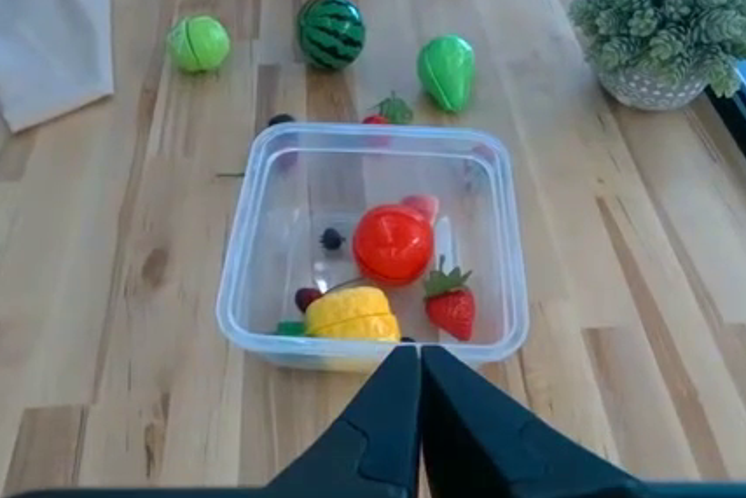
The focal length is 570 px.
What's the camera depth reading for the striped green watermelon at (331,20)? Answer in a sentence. The striped green watermelon at (331,20) lies at roughly 19.0 inches from the camera.
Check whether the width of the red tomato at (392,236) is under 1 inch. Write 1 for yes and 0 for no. 0
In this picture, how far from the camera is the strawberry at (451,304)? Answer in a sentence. Along the camera's viewing axis, the strawberry at (451,304) is 14.2 inches out.
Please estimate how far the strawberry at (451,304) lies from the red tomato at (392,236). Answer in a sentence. The red tomato at (392,236) lies at a distance from the strawberry at (451,304) of about 2.3 inches.
